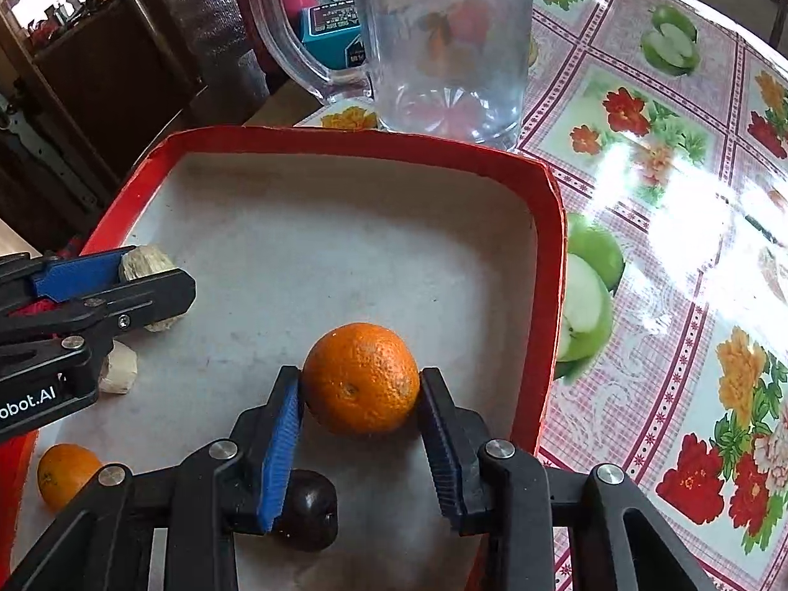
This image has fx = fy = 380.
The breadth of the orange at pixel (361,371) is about 3.5 centimeters.
